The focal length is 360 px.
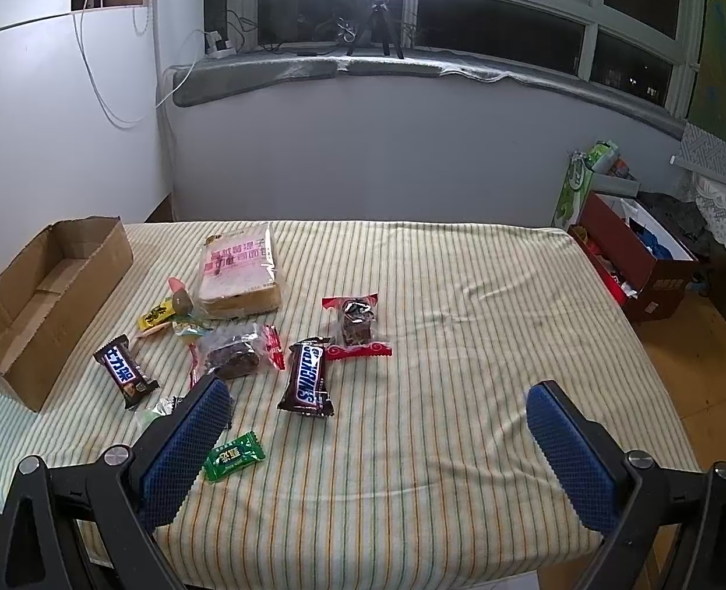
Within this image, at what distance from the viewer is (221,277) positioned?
34.9cm

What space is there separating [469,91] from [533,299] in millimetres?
607

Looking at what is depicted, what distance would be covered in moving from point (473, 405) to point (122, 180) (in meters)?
0.796

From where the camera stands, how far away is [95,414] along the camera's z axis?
0.245 m

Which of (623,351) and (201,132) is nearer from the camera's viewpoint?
(623,351)

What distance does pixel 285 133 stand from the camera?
0.806 metres

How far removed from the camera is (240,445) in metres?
0.242

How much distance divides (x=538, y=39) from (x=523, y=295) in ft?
4.970

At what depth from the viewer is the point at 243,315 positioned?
1.136ft

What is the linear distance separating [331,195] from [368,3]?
0.960 meters

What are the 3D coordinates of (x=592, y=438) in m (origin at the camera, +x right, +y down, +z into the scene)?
(0.055, 0.035, 0.069)

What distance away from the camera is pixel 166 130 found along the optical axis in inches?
30.17

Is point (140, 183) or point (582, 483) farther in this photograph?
point (140, 183)

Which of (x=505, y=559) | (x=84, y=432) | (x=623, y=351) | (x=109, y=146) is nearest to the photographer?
(x=505, y=559)

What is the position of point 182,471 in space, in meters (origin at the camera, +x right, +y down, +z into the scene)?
(-0.045, 0.045, 0.074)

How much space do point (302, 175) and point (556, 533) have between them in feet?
2.936

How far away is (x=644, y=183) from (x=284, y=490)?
1248 mm

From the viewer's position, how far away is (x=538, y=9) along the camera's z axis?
105.9cm

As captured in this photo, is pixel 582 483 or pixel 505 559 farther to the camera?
pixel 505 559

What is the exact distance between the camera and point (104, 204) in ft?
1.919

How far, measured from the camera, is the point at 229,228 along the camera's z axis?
18.58 inches

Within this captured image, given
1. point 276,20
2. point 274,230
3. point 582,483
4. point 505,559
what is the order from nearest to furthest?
point 582,483, point 505,559, point 274,230, point 276,20

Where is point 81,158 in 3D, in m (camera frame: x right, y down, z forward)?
(-0.531, -0.247, 0.485)
